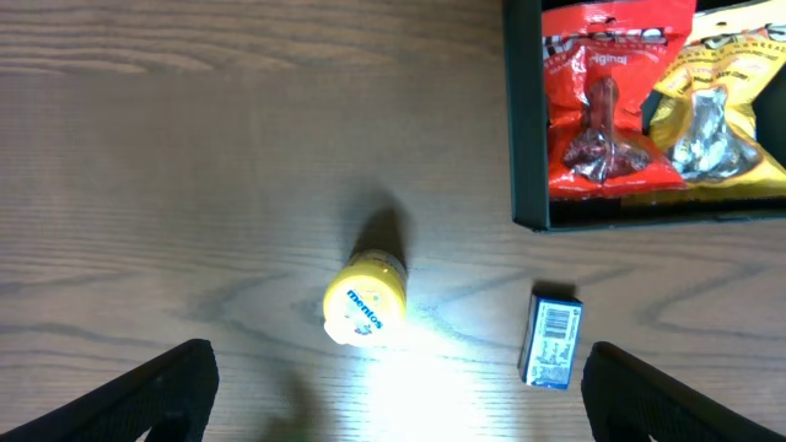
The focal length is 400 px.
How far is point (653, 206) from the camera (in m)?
0.316
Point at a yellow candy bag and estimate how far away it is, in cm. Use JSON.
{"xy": [730, 60], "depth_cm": 27.2}
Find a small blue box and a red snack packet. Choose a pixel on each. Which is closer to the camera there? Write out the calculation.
Small blue box: pixel (555, 313), depth ≈ 33.1 cm
Red snack packet: pixel (612, 41), depth ≈ 28.2 cm
Depths: 28.2 < 33.1
Answer: red snack packet
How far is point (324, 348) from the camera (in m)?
0.365
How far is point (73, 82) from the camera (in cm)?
35.1
